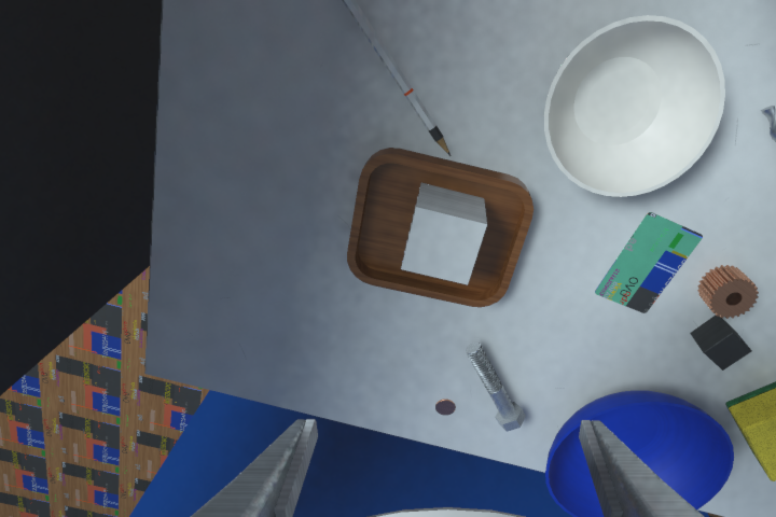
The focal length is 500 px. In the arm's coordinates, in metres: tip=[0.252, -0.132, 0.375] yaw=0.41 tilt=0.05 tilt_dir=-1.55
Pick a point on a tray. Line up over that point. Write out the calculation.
Tray: pixel (393, 213)
Where the gripper would land: (455, 142)
Gap right in the image ≈ -0.050 m
Gap up in the image ≈ -0.058 m
Image right, in the arm's axes = (cos(yaw), sin(yaw)) = (cos(0.41), sin(0.41)) = (0.917, 0.399)
Image up, in the arm's axes = (-sin(yaw), cos(yaw)) = (-0.399, 0.917)
Move = gap right × image right + gap up × image up = -0.050 × (0.917, 0.399) + (-0.058) × (-0.399, 0.917) = (-0.023, -0.073) m
New position = tip + move = (0.252, -0.132) + (-0.023, -0.073) = (0.229, -0.205) m
Length of the move = √((-0.023)² + (-0.073)²) = 0.077 m
Lined up before the move (within 0.02 m)? 0.077 ≥ 0.02, so no
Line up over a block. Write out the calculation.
Block: pixel (445, 234)
Where the gripper would land: (455, 142)
Gap right in the image ≈ -0.006 m
Gap up in the image ≈ -0.052 m
Image right, in the arm's axes = (cos(yaw), sin(yaw)) = (cos(0.41), sin(0.41)) = (0.917, 0.399)
Image up, in the arm's axes = (-sin(yaw), cos(yaw)) = (-0.399, 0.917)
Move = gap right × image right + gap up × image up = -0.006 × (0.917, 0.399) + (-0.052) × (-0.399, 0.917) = (0.015, -0.050) m
New position = tip + move = (0.252, -0.132) + (0.015, -0.050) = (0.267, -0.182) m
Length of the move = √(0.015² + (-0.050)²) = 0.052 m
Lined up before the move (within 0.02 m)? 0.052 ≥ 0.02, so no
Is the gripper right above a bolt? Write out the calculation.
Bolt: pixel (489, 377)
Where the gripper would land: (455, 142)
Gap right in the image ≈ 0.034 m
Gap up in the image ≈ -0.217 m
Image right, in the arm's axes = (cos(yaw), sin(yaw)) = (cos(0.41), sin(0.41)) = (0.917, 0.399)
Image up, in the arm's axes = (-sin(yaw), cos(yaw)) = (-0.399, 0.917)
Move = gap right × image right + gap up × image up = 0.034 × (0.917, 0.399) + (-0.217) × (-0.399, 0.917) = (0.118, -0.185) m
New position = tip + move = (0.252, -0.132) + (0.118, -0.185) = (0.370, -0.317) m
Length of the move = √(0.118² + (-0.185)²) = 0.219 m
Lined up (within 0.02 m)? 0.219 ≥ 0.02, so no
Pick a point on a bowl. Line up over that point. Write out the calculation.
Bowl: pixel (634, 106)
Where the gripper would land: (455, 142)
Gap right in the image ≈ 0.131 m
Gap up in the image ≈ 0.029 m
Image right, in the arm's axes = (cos(yaw), sin(yaw)) = (cos(0.41), sin(0.41)) = (0.917, 0.399)
Image up, in the arm's axes = (-sin(yaw), cos(yaw)) = (-0.399, 0.917)
Move = gap right × image right + gap up × image up = 0.131 × (0.917, 0.399) + 0.029 × (-0.399, 0.917) = (0.109, 0.079) m
New position = tip + move = (0.252, -0.132) + (0.109, 0.079) = (0.361, -0.053) m
Length of the move = √(0.109² + 0.079²) = 0.135 m
Lined up before the move (within 0.02 m)? 0.135 ≥ 0.02, so no
